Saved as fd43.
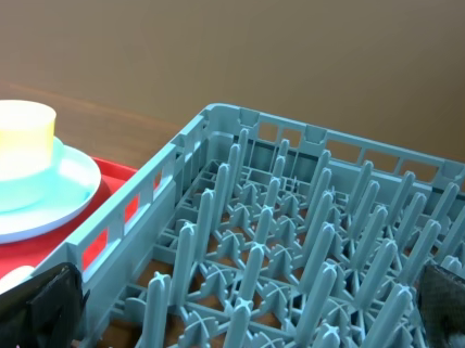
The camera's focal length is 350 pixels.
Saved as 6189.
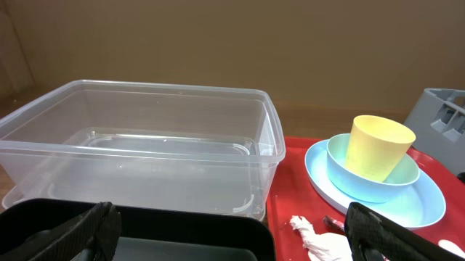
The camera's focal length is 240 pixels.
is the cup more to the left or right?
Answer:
right
